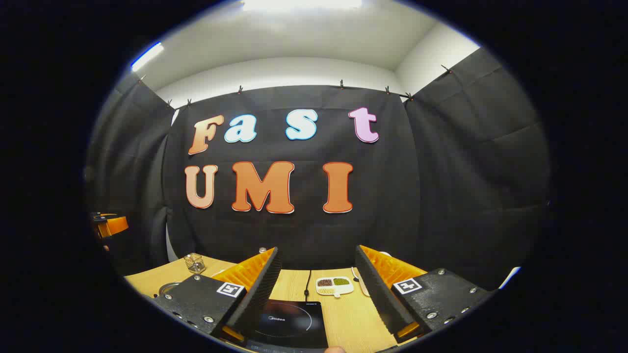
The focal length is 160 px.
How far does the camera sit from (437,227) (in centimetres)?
67.2

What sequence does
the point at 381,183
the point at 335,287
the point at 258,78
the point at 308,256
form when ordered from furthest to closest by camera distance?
the point at 258,78
the point at 381,183
the point at 308,256
the point at 335,287

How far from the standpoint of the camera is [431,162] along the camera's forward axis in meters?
0.78

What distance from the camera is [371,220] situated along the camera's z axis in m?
0.79

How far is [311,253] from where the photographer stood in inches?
29.43

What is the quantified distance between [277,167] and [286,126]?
0.925ft

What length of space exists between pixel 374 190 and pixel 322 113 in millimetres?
598

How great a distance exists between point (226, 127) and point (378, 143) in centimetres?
94.9

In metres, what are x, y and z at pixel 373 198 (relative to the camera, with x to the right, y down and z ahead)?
(0.315, 0.114, 0.806)

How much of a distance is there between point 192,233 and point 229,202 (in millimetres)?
400

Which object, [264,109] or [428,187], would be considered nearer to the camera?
[428,187]

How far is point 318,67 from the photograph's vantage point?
3.747 feet

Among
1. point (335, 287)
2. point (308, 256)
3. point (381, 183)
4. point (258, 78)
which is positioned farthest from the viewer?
point (258, 78)

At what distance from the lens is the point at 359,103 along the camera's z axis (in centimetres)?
91.5

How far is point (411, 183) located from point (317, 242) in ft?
2.24

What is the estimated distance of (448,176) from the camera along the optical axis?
2.162ft

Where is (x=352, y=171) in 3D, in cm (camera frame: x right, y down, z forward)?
(19.9, -5.5, 82.8)

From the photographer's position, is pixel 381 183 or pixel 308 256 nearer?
pixel 308 256

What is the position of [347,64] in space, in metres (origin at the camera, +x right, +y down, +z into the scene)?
(0.339, -1.387, 1.192)

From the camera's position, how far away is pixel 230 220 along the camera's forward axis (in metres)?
0.76

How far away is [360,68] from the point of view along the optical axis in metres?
1.20

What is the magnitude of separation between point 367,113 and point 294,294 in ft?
3.87

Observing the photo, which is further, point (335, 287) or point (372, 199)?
point (372, 199)
